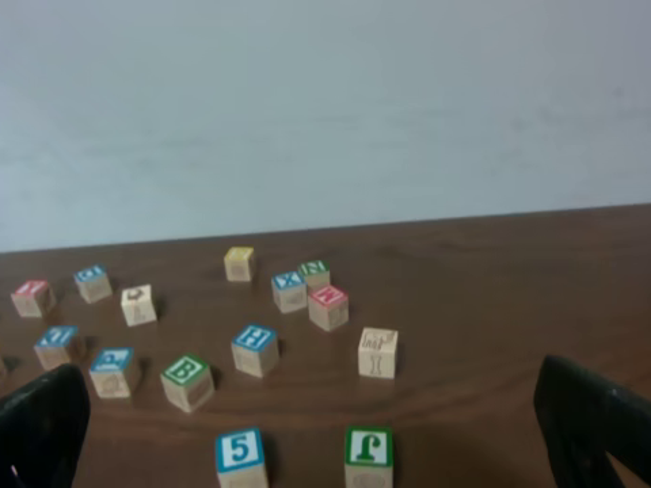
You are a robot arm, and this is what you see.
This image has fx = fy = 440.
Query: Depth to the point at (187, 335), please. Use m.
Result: 0.444 metres
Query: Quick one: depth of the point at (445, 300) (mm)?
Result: 478 millimetres
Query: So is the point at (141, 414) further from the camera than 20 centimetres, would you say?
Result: yes
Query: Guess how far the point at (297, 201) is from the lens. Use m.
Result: 0.638 metres
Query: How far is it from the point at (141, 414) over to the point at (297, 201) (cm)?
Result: 36.5 centimetres
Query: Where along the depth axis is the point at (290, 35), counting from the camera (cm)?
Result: 53.9 centimetres
